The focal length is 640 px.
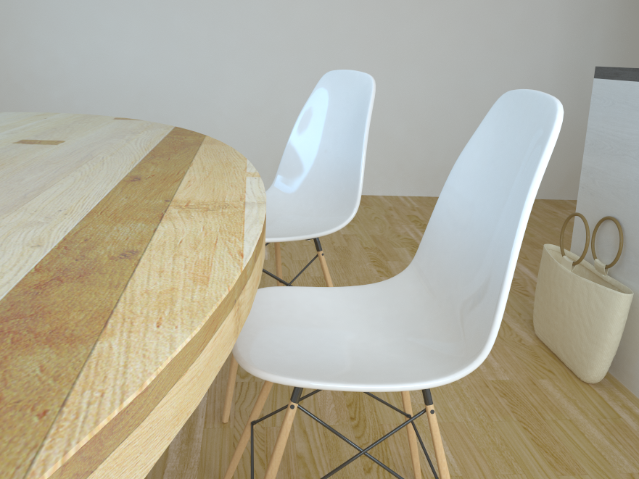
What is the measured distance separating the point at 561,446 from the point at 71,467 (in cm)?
156

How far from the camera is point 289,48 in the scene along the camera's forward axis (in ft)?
13.6

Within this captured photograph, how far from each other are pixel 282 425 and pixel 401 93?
139 inches

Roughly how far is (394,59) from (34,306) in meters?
3.97

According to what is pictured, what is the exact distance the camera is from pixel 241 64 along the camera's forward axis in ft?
13.6

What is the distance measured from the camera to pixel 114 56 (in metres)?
4.04

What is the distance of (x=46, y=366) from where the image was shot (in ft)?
1.44

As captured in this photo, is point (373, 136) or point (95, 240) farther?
point (373, 136)

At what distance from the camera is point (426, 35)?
13.8 ft

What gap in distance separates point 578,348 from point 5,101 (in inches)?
145

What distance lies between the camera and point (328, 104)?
1.96 m

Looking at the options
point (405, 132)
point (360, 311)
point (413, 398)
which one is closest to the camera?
point (360, 311)

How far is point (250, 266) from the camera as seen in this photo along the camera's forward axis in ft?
2.28

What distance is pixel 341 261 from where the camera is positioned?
9.89 feet

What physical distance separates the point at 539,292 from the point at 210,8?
283 centimetres

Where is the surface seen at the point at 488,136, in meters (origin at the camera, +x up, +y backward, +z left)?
(0.19, -1.18, -0.31)

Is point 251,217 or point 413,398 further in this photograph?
point 413,398

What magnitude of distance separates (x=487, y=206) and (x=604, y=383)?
1.14m

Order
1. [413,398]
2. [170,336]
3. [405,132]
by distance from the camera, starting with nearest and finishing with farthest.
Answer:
[170,336] < [413,398] < [405,132]

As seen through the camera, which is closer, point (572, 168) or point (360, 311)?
point (360, 311)

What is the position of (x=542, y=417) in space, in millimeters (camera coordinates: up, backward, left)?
(-488, -1783, -611)

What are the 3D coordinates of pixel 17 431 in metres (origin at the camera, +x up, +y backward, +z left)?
(-0.11, -0.37, 0.17)

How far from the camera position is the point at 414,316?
1227 mm
